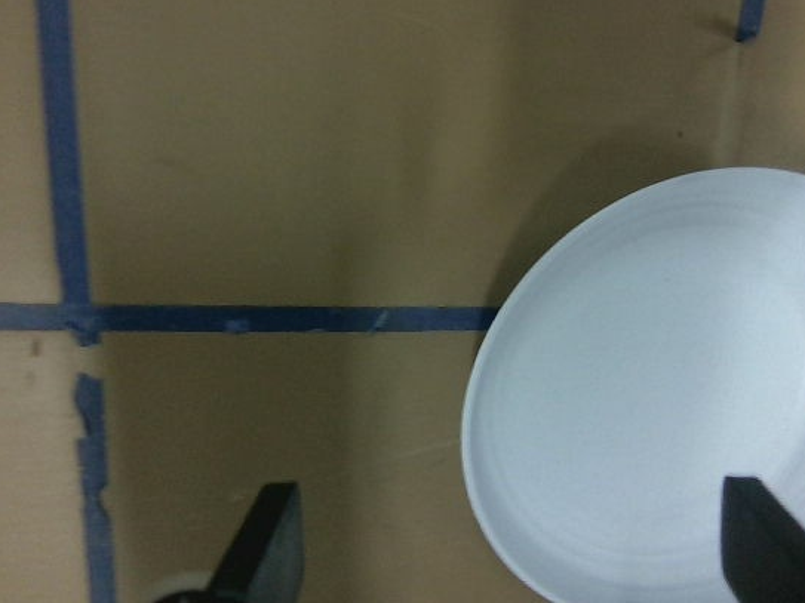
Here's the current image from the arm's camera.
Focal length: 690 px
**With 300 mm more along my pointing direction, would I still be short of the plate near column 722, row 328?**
nope

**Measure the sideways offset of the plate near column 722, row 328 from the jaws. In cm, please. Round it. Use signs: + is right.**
10

